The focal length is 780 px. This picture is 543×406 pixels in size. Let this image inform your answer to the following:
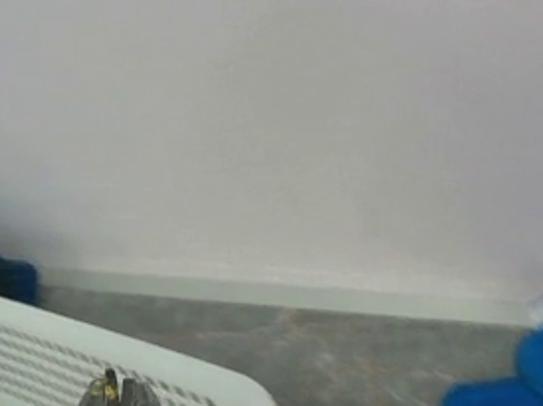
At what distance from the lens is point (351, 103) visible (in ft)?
1.464

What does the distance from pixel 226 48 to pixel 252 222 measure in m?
0.145

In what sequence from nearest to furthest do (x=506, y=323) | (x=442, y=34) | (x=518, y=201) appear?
(x=442, y=34) < (x=518, y=201) < (x=506, y=323)

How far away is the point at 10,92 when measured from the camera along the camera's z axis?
523 millimetres

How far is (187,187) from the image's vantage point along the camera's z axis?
21.35 inches

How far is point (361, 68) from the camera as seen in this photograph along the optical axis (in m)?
0.427

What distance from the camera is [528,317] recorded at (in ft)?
1.629

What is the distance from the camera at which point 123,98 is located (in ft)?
1.627

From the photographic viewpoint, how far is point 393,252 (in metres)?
0.525

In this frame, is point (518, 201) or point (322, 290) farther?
point (322, 290)

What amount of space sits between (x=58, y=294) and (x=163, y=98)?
0.231m

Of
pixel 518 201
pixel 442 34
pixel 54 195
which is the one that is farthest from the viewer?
pixel 54 195

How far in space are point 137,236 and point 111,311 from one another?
6.3 cm

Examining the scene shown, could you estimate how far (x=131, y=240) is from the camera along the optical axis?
0.612 m

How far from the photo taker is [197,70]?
0.462m

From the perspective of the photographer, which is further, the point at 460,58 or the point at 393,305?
the point at 393,305

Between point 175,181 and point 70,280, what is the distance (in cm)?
16.6

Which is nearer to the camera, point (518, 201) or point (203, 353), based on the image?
point (518, 201)

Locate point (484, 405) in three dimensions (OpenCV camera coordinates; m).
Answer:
(0.114, 0.110, 0.435)

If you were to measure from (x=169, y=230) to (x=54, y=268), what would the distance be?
0.462 ft

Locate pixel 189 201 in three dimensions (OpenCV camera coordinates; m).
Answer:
(-0.059, -0.001, 0.553)

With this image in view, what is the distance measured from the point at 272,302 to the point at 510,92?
225mm

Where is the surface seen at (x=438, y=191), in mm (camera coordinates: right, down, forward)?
(94, -5, 474)
